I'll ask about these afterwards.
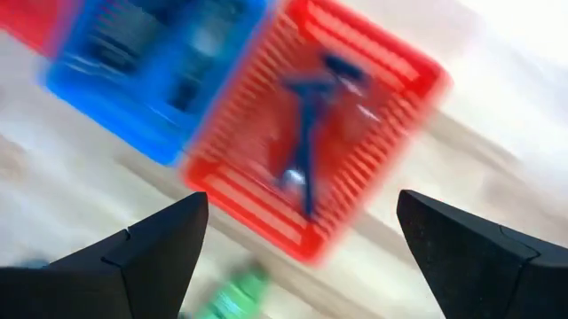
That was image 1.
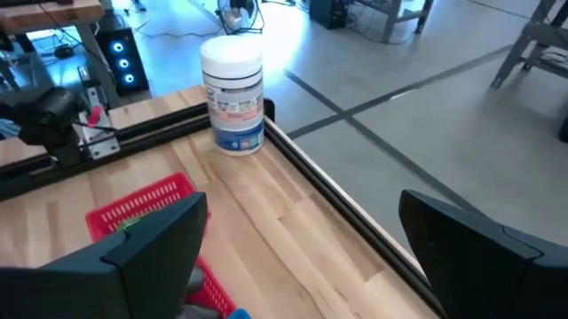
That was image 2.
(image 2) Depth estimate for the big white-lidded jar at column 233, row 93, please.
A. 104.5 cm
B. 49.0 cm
B. 49.0 cm
